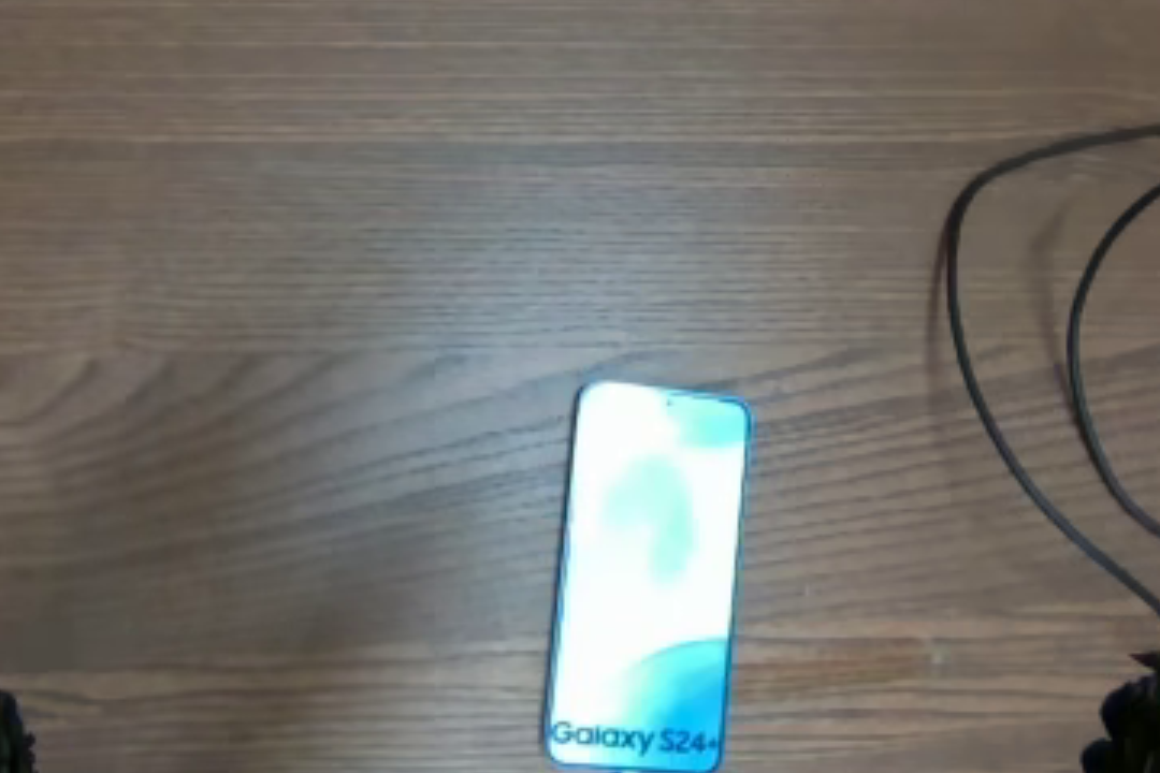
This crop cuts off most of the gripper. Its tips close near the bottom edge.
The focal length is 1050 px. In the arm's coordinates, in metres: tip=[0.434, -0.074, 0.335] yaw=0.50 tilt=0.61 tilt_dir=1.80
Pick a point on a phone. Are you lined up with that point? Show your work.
Phone: at (662, 439)
Spot straight below the gripper: (380, 561)
Gap right in the picture ≈ 0.115 m
Gap up in the picture ≈ 0.052 m
Picture right, in the arm's axes = (cos(yaw), sin(yaw)) = (cos(0.50), sin(0.50)) = (0.878, 0.479)
Picture up, in the arm's axes = (-sin(yaw), cos(yaw)) = (-0.479, 0.878)
Move = gap right × picture right + gap up × picture up = 0.115 × (0.878, 0.479) + 0.052 × (-0.479, 0.878) = (0.076, 0.101) m
Target = tip + move = (0.434, -0.074) + (0.076, 0.101) = (0.510, 0.027) m
Length of the move = √(0.076² + 0.101²) = 0.126 m
Lined up (within 0.02 m)? 0.126 ≥ 0.02, so no
